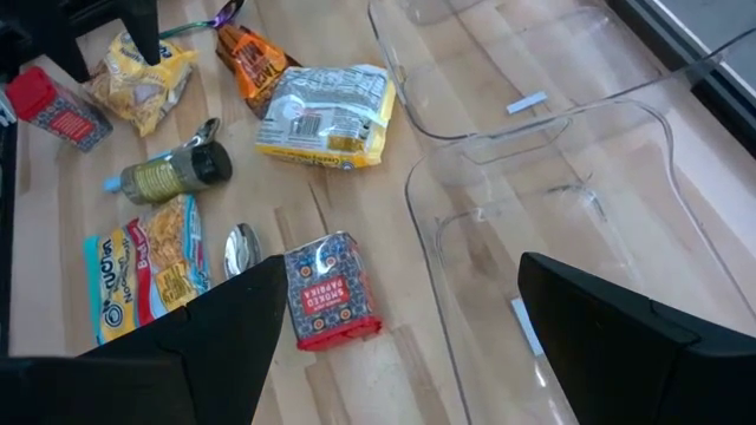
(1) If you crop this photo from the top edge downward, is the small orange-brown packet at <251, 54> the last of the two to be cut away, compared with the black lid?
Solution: no
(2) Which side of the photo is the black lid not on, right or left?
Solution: right
